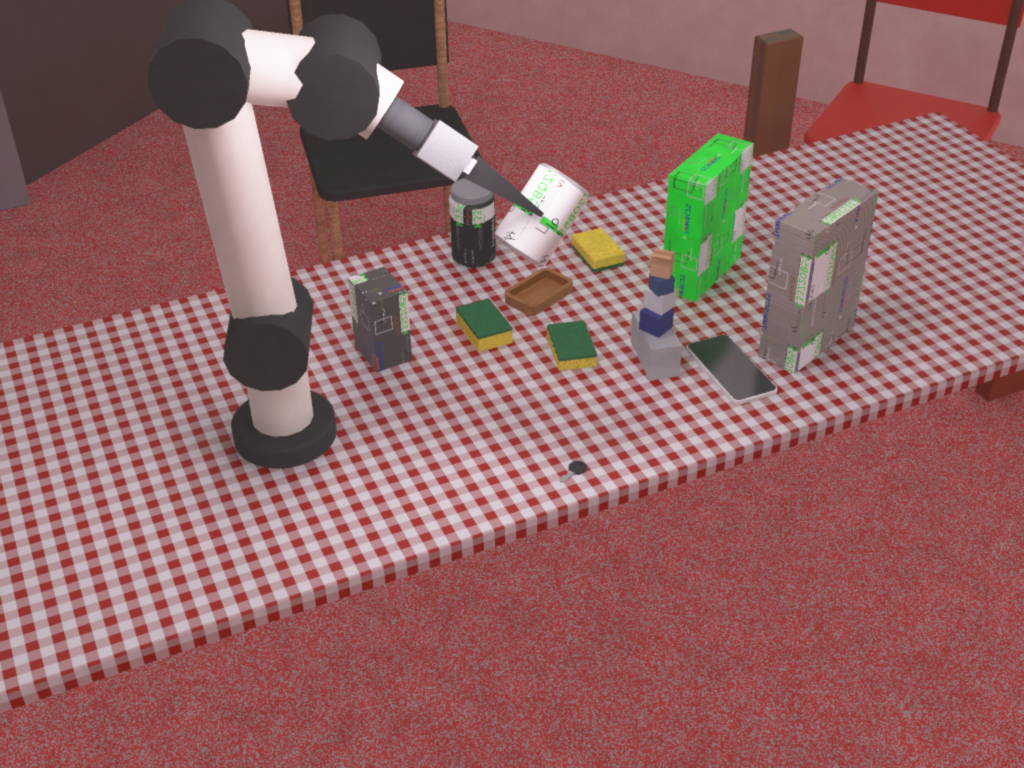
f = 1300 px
depth check: the point at (137, 82) vs the tray at (538, 291), which is farther
point at (137, 82)

depth check: the point at (758, 90) vs the block at (661, 285), which is farther
point at (758, 90)

depth check: the point at (465, 590) vs the sponge at (571, 345), which is farther
point at (465, 590)

